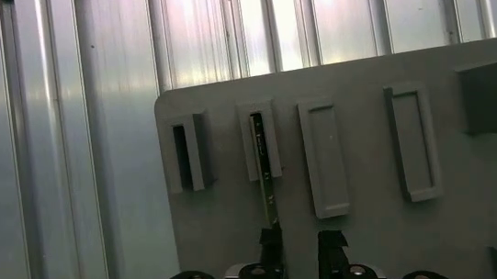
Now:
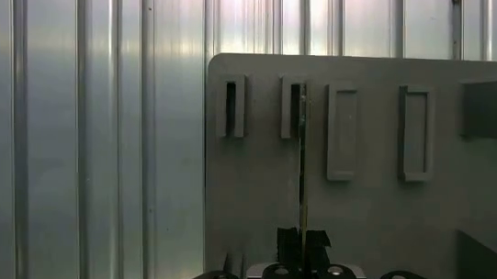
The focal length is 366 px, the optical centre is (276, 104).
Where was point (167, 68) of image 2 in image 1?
[118, 112]
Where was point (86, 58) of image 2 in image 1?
[23, 113]
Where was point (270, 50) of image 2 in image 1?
[236, 73]
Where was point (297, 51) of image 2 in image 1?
[266, 69]
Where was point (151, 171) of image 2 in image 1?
[114, 236]
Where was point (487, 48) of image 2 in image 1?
[489, 33]
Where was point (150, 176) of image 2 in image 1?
[114, 243]
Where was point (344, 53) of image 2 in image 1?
[323, 64]
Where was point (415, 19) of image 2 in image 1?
[400, 13]
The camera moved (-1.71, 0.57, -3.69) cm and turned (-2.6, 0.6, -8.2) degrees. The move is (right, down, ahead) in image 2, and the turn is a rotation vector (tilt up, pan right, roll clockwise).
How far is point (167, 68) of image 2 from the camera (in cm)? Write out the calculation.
Match in image 1: (118, 112)
Lens distortion: small
Without the rotation = (118, 112) rotated by (2.6, -0.6, 8.2) degrees = (115, 72)
Disparity in x = 115 - 167 = -52 px
Pixels from centre = 115 - 276 = -161 px
Depth = (focal length * move right - pixels from centre * move ahead) / disparity = (366 * (-1.71) - (-161) * (-3.69)) / (-52) = (-625.86 - 594.09) / (-52) = -1219.95 / (-52) = 23.5 cm
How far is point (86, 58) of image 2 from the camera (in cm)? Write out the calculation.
Match in image 1: (23, 113)
Lens distortion: small
Without the rotation = (23, 113) rotated by (2.6, -0.6, 8.2) degrees = (19, 60)
Disparity in x = 19 - 86 = -67 px
Pixels from centre = 19 - 276 = -257 px
Depth = (focal length * move right - pixels from centre * move ahead) / disparity = (366 * (-1.71) - (-257) * (-3.69)) / (-67) = (-625.86 - 948.33) / (-67) = -1574.19 / (-67) = 23.5 cm
